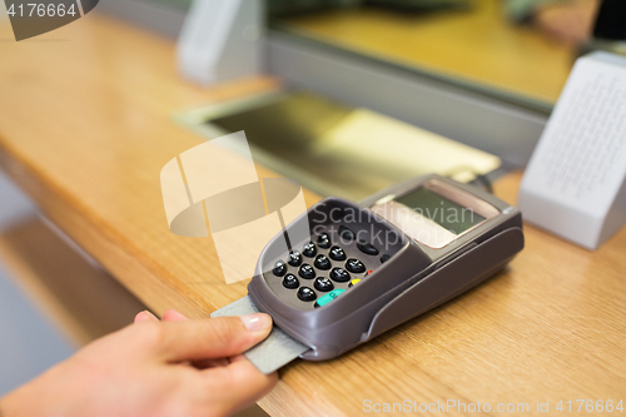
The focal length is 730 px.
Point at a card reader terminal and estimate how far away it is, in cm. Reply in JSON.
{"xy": [383, 261], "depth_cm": 44.9}
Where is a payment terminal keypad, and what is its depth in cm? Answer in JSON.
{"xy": [324, 267], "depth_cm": 45.3}
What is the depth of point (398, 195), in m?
0.511
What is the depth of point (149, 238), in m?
0.552
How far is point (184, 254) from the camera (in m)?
0.535
